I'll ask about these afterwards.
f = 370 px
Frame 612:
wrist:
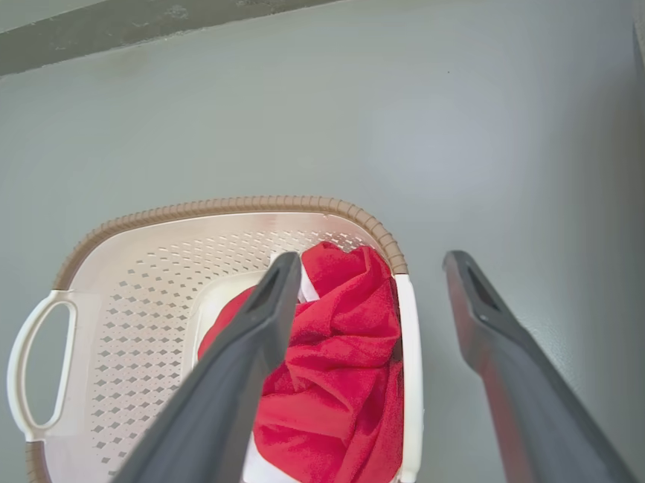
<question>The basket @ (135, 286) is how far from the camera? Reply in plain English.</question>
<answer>It's about 357mm away.</answer>
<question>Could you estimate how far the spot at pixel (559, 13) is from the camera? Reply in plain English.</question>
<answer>359mm, roughly.</answer>
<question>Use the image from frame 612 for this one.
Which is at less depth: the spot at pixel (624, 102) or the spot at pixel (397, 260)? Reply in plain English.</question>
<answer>Pretty sure it's the spot at pixel (397, 260).</answer>
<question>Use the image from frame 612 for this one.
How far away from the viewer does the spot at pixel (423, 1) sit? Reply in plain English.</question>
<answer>That's 422mm.</answer>
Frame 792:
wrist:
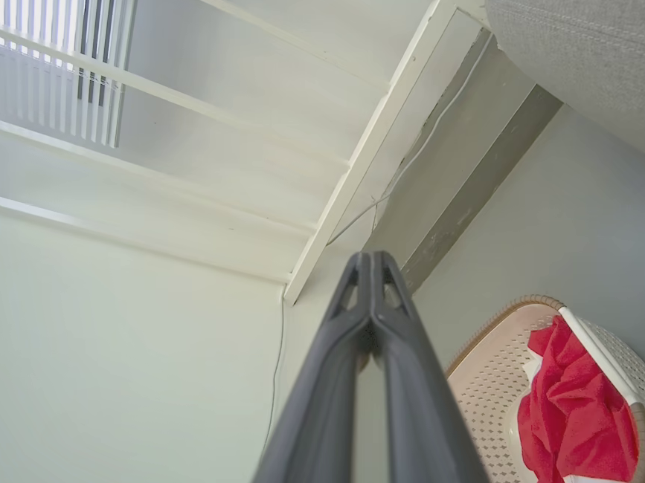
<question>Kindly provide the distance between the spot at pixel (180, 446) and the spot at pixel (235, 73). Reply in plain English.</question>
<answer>About 960mm, straight-line.</answer>
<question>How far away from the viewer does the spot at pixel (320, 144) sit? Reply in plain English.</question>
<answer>Approximately 1046mm.</answer>
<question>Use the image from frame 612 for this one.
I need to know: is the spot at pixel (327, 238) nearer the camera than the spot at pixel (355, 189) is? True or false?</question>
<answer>True</answer>
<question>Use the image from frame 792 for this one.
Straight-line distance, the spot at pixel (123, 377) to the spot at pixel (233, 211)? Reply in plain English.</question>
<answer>Estimated: 494mm.</answer>
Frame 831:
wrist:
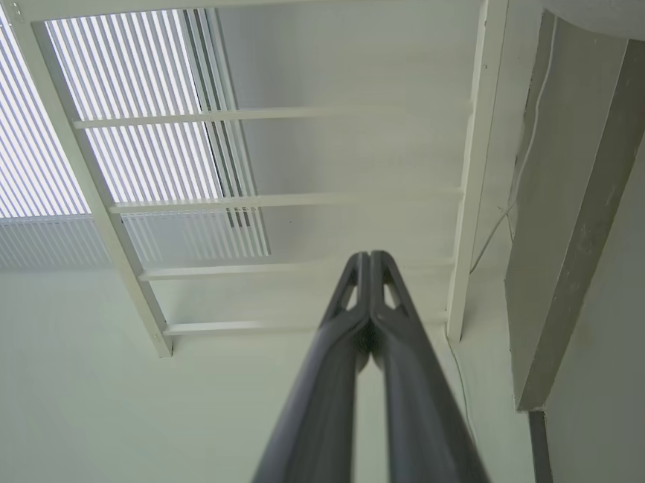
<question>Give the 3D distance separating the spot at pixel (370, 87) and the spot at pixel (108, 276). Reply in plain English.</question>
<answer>It comes to 963mm.</answer>
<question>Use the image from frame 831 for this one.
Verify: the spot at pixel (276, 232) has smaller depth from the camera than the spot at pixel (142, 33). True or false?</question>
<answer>False</answer>
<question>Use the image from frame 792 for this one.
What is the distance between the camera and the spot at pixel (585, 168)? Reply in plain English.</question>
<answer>522mm from the camera.</answer>
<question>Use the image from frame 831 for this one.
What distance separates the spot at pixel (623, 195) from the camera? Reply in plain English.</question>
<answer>That's 610mm.</answer>
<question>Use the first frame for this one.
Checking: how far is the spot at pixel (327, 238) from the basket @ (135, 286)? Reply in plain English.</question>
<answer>Approximately 197mm.</answer>
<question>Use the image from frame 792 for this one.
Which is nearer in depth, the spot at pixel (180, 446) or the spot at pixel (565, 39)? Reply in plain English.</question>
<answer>The spot at pixel (565, 39).</answer>
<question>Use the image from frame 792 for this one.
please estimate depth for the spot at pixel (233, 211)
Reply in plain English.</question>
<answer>Roughly 1050mm from the viewpoint.</answer>
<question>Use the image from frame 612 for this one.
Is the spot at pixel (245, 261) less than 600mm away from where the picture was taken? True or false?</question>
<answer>True</answer>
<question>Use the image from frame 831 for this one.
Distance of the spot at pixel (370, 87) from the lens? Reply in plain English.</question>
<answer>That's 920mm.</answer>
